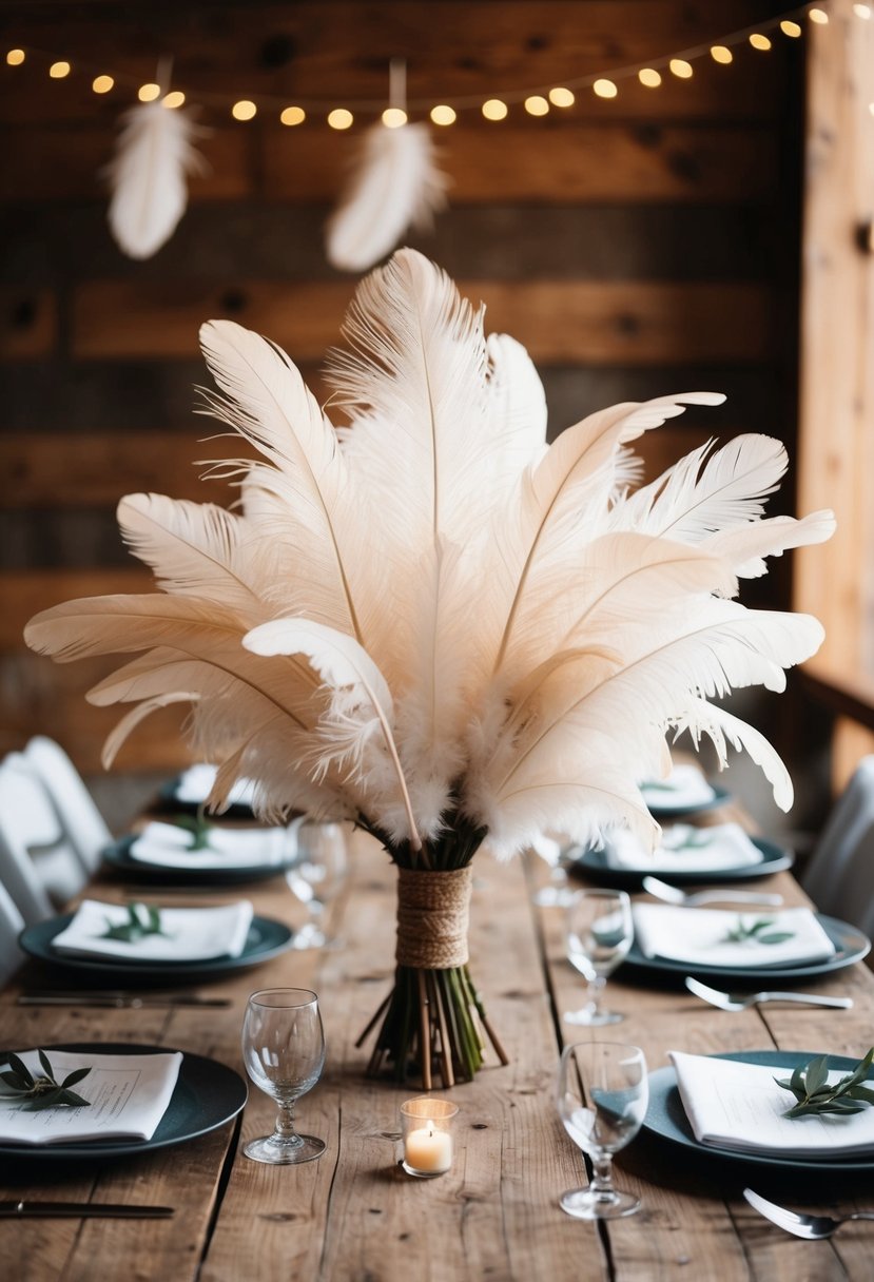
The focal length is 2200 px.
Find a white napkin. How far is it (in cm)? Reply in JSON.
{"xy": [714, 930], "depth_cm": 213.3}
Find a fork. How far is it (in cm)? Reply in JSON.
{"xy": [760, 997], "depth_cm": 195.1}
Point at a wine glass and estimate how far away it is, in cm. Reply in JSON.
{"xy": [284, 1067], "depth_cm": 160.5}
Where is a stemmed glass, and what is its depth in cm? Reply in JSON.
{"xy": [601, 1120], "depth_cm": 152.4}
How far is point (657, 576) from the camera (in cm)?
162.1
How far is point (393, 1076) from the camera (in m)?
1.78
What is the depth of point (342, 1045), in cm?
185.3
